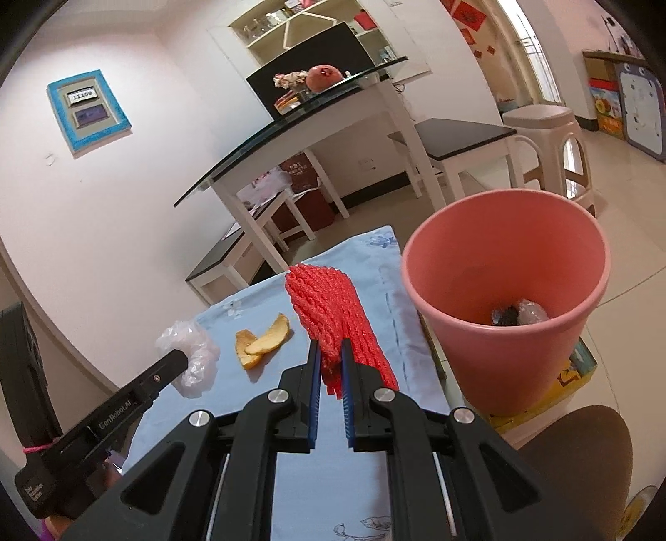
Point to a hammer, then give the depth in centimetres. I don't see any hammer in this image.
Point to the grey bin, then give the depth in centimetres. This photo doesn't show any grey bin.
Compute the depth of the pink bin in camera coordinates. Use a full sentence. The pink bin sits 32.7 cm from the camera.
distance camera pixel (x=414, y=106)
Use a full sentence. In camera coordinates, pixel (x=414, y=106) has a depth of 138.9 cm.
